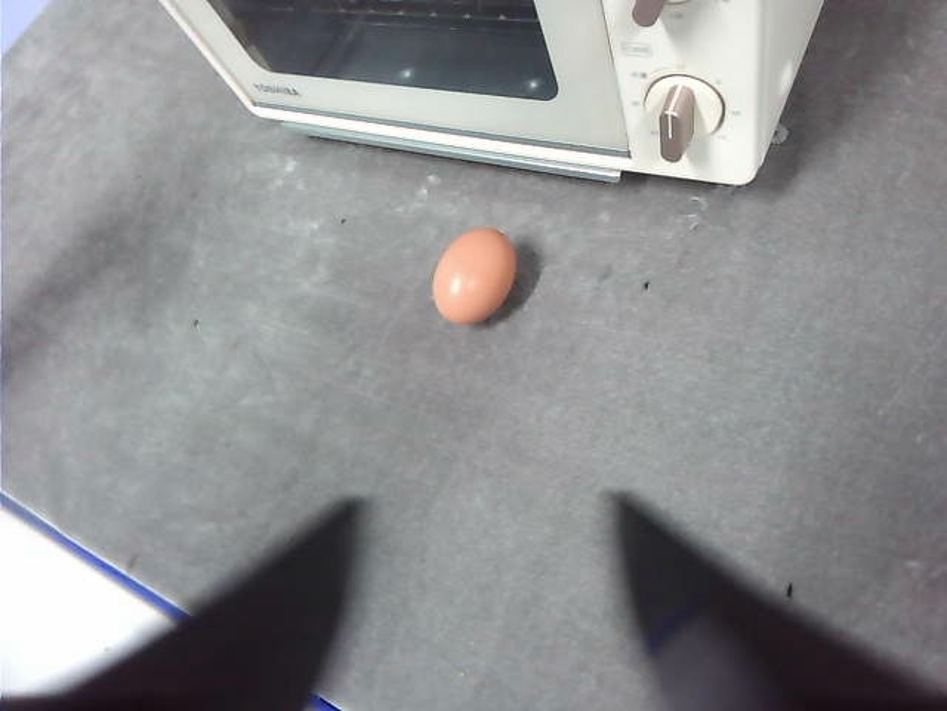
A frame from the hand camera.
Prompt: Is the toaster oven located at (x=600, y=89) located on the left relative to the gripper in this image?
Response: Nope

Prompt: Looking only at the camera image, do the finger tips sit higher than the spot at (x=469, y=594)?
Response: Yep

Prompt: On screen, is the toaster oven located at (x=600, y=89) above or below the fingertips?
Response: Above

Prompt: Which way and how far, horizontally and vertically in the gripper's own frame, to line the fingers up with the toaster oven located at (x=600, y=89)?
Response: Right: 5.6 cm and up: 7.4 cm

